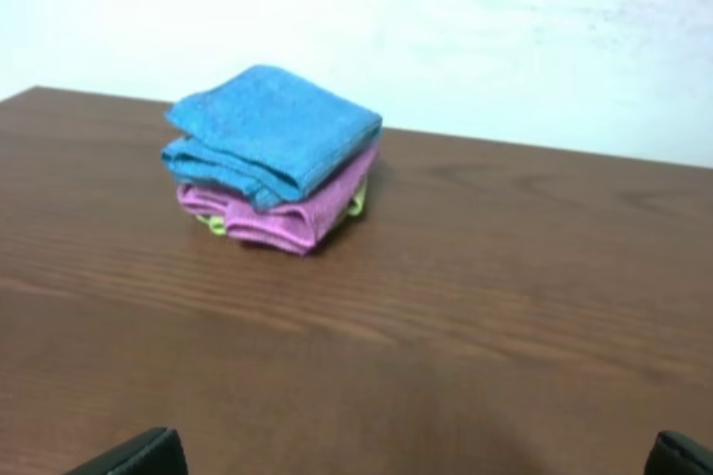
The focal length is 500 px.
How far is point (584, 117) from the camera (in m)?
0.59
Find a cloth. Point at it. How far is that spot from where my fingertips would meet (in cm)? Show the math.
Where the fingertips would meet: pixel (406, 456), depth ≈ 9.5 cm
Cloth: pixel (275, 131), depth ≈ 37.6 cm
Forward = object depth - fingertip depth = 37.6 - 9.5 = 28.1 cm
Right of the fingertips ≈ -10.1 cm
Down from the fingertips ≈ -14.4 cm
Total distance = sqrt(forward^2 + right^2 + down^2) = sqrt(28.1^2 + (-10.1)^2 + (-14.4)^2) = 33.2 cm
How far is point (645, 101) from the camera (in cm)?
56.8
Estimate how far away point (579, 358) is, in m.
0.33
